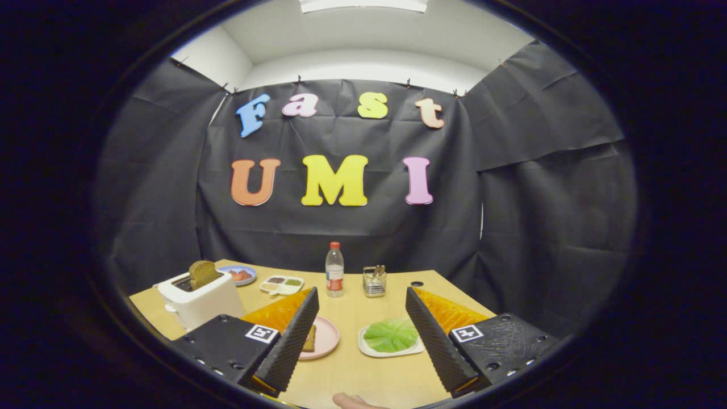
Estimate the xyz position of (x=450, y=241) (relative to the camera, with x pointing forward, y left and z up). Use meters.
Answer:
(1.016, -0.497, -0.225)

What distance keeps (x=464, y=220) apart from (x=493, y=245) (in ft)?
0.854

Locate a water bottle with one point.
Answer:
(335, 270)

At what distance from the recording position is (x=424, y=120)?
1010 millimetres

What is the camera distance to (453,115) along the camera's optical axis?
1.011 meters

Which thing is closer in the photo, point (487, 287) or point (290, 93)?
point (487, 287)

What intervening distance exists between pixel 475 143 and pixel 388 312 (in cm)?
119.9

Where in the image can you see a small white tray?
(368, 350)

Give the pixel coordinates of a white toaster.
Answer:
(199, 299)

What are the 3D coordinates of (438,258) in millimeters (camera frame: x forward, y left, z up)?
(1028, -426, -347)

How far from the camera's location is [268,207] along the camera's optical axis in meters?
0.904

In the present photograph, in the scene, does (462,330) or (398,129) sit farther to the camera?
(398,129)

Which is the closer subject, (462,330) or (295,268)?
(462,330)

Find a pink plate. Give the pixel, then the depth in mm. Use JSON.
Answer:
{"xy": [329, 338], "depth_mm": 325}

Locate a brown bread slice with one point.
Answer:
(201,274)

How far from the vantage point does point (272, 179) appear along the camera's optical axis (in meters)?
0.917

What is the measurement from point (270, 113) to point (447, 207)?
1.318m

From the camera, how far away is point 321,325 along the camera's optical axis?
36.9 centimetres

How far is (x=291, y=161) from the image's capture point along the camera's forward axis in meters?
0.937

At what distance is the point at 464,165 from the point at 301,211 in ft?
3.343

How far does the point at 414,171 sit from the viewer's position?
101.2cm

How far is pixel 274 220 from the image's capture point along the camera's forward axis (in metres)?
0.906
